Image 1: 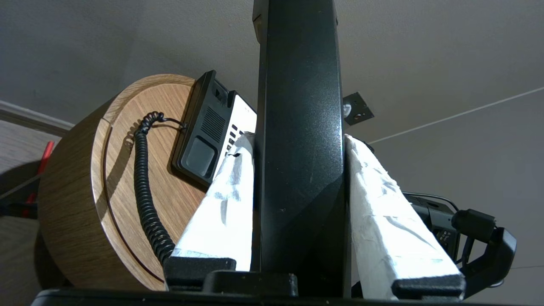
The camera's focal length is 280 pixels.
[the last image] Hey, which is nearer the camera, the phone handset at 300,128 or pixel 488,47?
phone handset at 300,128
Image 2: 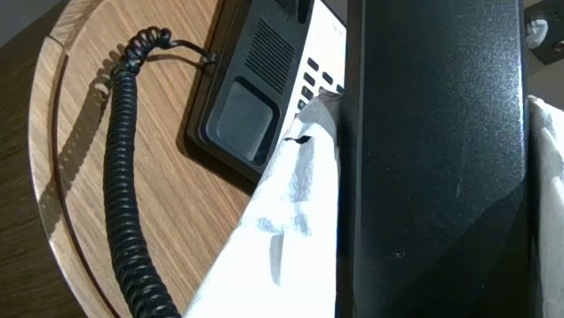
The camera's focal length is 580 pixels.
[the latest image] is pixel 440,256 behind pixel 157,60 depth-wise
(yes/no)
no
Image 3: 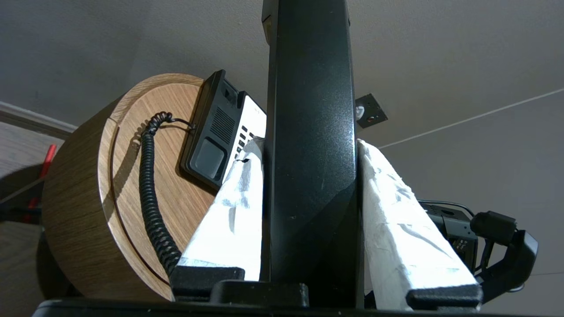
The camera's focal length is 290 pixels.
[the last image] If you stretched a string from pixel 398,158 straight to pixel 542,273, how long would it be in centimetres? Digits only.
49.2
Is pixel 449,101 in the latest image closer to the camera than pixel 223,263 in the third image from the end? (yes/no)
no
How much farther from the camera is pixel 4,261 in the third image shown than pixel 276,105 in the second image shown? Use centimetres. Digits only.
17.5
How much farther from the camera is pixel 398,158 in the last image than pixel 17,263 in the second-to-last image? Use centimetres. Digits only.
66.5
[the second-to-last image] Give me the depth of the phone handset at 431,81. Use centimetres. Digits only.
10.2
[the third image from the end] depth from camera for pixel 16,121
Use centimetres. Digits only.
72.6
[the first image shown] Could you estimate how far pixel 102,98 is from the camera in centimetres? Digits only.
67.3
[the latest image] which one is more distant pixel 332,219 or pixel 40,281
pixel 40,281
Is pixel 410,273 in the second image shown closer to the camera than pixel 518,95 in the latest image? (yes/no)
yes
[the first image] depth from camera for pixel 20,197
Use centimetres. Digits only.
65.9
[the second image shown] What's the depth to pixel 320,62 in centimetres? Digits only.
54.4
